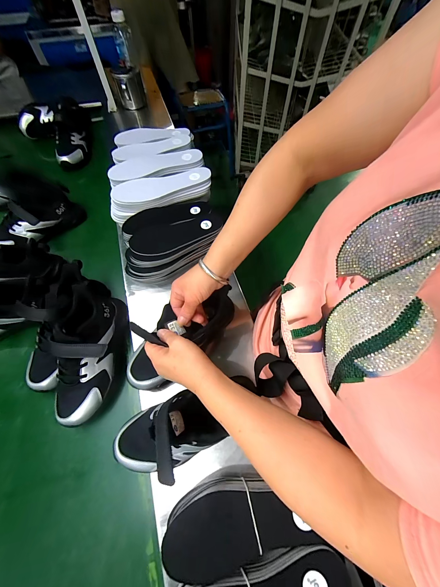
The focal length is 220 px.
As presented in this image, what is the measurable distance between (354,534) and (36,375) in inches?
18.07

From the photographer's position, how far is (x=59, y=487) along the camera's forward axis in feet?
1.122

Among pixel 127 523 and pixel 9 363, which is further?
pixel 9 363

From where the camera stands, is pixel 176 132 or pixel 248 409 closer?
pixel 248 409

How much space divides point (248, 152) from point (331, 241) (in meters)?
1.706

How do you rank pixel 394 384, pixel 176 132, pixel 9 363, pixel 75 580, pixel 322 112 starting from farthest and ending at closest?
1. pixel 176 132
2. pixel 9 363
3. pixel 75 580
4. pixel 322 112
5. pixel 394 384

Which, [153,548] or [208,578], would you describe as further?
[153,548]

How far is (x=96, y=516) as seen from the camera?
1.084 ft

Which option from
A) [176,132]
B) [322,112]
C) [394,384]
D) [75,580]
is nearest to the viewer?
[394,384]

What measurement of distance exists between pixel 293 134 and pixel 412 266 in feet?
0.677

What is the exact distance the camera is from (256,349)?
1.175 ft

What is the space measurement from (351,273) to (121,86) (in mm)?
1033

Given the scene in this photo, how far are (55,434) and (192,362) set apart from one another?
12.16 inches

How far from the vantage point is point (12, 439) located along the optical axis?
374 mm

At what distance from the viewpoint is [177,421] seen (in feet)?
0.940

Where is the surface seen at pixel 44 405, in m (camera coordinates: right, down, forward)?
(-0.316, 0.202, 0.402)

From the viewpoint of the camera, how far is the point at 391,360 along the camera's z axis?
0.453ft

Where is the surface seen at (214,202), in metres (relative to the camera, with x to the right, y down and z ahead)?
(-0.037, -0.655, 1.614)

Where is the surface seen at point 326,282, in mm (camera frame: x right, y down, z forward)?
(92, -10, 194)

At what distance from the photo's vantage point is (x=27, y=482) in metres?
0.344

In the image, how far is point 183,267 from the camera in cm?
49.5

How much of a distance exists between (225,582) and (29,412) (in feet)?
1.278

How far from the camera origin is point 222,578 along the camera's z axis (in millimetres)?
252
